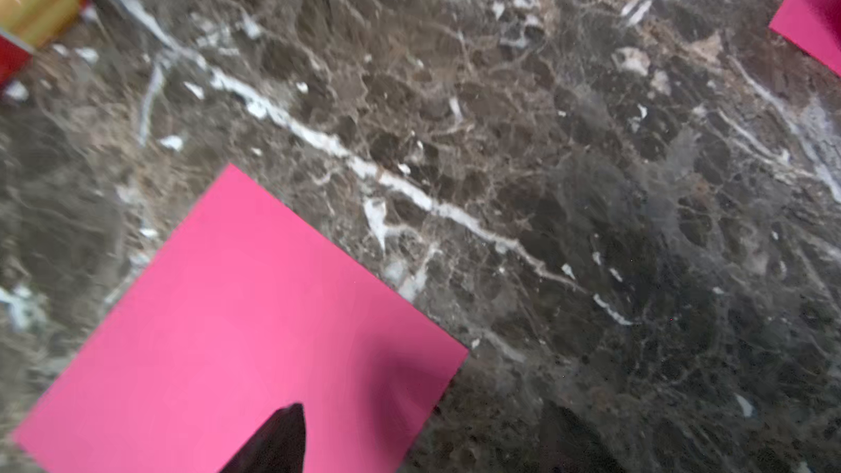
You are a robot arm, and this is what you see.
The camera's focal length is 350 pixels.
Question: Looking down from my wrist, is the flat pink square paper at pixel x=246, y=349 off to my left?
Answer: Yes

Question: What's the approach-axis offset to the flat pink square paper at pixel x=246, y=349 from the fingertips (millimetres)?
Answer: Approximately 36 mm.

